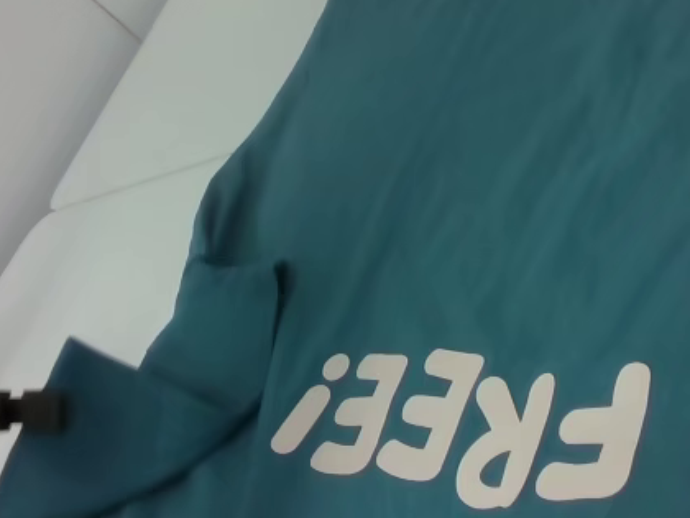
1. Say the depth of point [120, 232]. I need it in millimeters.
736 mm
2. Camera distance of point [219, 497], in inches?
17.1 in
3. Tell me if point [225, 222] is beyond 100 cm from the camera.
nope
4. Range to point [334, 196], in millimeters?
526 mm
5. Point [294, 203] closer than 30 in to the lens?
yep
